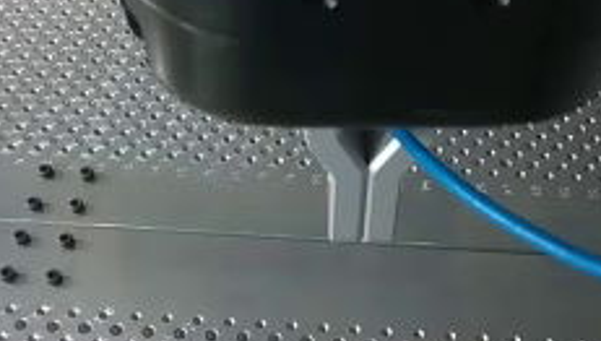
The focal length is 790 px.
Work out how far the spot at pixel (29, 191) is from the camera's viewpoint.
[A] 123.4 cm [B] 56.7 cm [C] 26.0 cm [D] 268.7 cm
[B] 56.7 cm
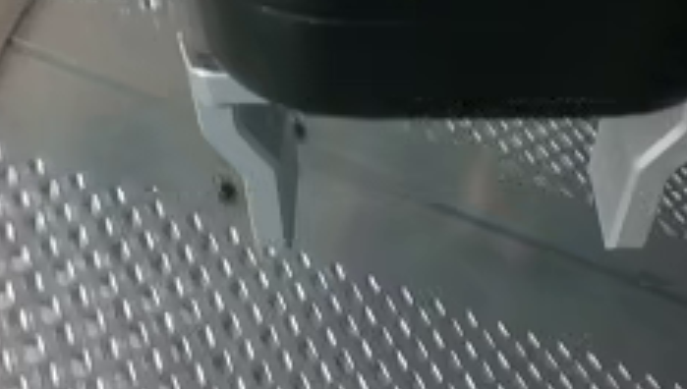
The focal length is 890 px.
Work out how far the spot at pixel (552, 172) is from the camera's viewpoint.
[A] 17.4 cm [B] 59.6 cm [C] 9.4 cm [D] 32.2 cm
[B] 59.6 cm
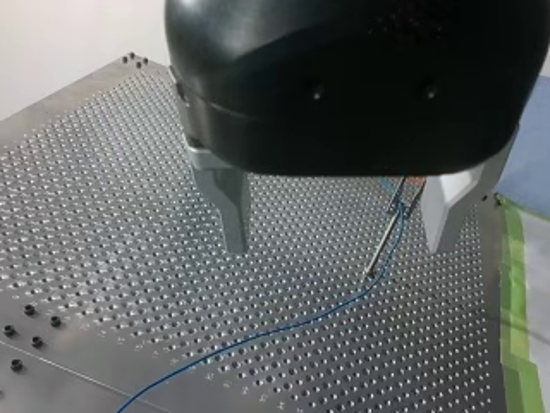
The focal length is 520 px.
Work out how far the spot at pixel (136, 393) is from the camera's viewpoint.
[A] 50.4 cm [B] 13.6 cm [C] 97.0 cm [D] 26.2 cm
[A] 50.4 cm
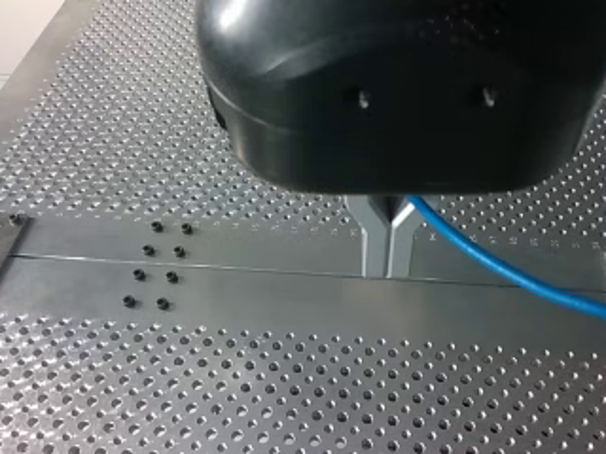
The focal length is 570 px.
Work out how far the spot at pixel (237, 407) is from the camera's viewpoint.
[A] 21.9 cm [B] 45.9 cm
[B] 45.9 cm
